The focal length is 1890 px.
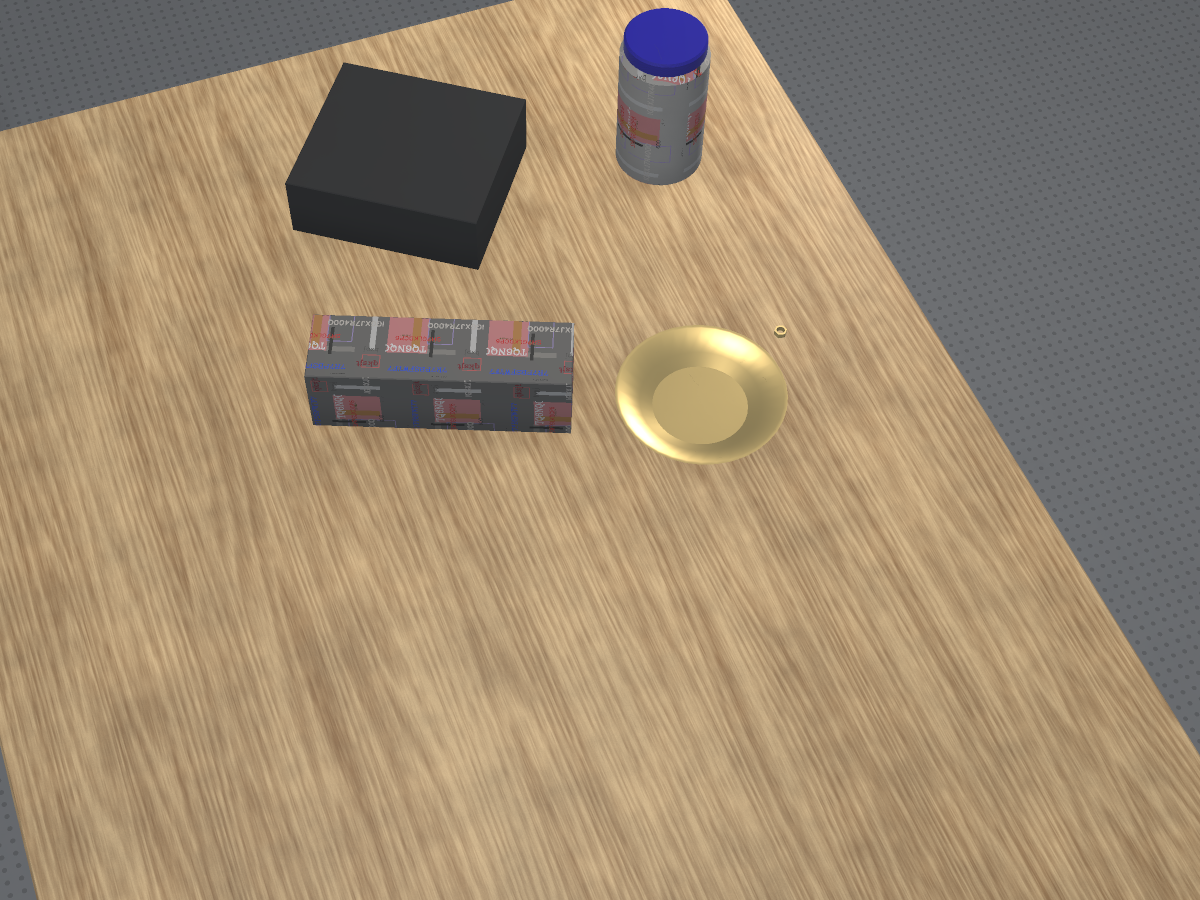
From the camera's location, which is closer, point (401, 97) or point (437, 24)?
point (401, 97)

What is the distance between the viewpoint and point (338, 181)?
1625 mm

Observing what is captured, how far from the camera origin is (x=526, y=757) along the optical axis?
4.557 ft

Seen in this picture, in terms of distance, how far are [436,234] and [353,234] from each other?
8.1 cm

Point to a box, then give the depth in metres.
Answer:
(440, 373), 1.502 metres

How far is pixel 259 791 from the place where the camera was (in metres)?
1.369

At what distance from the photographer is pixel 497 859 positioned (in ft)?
4.408

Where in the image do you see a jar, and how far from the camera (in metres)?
(662, 96), 1.613 metres

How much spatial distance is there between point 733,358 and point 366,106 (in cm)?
40.3

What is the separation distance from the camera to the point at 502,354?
1514 mm

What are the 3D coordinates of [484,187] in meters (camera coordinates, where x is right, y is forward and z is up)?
(-0.100, 1.624, 0.226)

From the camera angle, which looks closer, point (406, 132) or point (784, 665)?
point (784, 665)

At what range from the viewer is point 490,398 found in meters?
1.517

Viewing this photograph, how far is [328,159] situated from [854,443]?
517 millimetres

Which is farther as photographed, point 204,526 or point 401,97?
point 401,97

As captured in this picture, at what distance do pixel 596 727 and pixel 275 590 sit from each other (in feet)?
0.902

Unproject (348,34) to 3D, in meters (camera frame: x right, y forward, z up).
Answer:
(-0.392, 2.939, 0.648)

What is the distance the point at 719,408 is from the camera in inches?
61.70

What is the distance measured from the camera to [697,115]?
1652 mm
